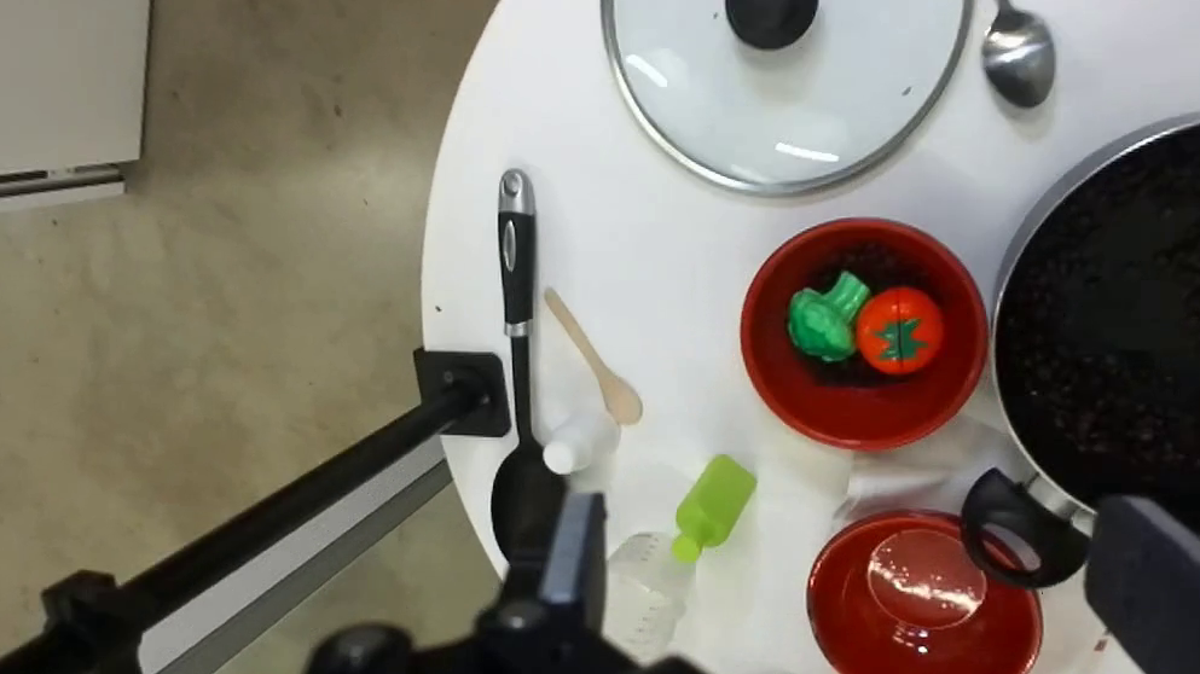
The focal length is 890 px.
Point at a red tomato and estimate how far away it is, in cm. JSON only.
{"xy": [899, 329], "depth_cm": 58.6}
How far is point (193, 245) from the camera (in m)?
1.803
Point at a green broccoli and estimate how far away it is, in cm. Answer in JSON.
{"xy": [824, 321], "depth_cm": 61.1}
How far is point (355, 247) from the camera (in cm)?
167.7
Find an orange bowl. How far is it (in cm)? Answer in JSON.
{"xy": [870, 423], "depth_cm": 63.3}
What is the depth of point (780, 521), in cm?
73.6
